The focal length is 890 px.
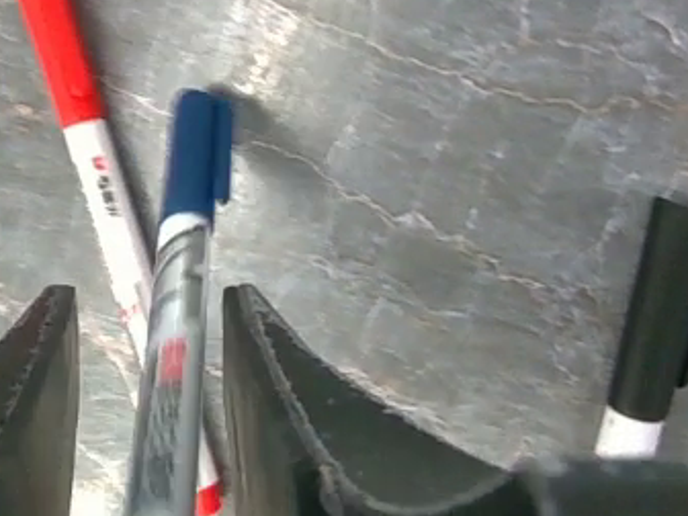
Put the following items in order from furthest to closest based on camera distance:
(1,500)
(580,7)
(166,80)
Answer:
(166,80)
(580,7)
(1,500)

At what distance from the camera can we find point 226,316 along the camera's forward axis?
0.13 metres

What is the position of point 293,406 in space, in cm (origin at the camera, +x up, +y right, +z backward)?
(-1.5, -0.6, -9.4)

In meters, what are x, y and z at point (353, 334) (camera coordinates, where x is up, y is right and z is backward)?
(-0.017, 0.001, -0.204)

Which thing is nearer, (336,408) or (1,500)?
(1,500)

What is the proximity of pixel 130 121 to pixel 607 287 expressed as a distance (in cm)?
11.1

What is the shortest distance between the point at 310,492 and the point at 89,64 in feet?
0.51

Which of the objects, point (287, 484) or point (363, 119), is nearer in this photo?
point (287, 484)

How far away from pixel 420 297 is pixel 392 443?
11.4cm

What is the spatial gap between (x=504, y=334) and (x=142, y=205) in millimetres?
88

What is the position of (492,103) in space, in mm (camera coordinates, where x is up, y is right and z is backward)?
(31, 29, -185)

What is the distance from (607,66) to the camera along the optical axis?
17.9 centimetres

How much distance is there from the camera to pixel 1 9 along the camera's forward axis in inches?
8.29

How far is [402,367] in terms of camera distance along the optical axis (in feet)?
0.67

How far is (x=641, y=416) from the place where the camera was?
181mm

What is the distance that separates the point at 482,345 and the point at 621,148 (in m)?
0.05

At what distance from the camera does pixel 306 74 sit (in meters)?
0.19

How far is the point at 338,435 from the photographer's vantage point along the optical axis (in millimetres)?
87

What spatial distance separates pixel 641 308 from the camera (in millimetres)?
179

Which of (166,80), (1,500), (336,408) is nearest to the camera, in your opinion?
(1,500)

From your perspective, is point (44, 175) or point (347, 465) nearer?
point (347, 465)

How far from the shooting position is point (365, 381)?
0.675 ft

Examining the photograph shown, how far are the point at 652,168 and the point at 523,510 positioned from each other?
154mm
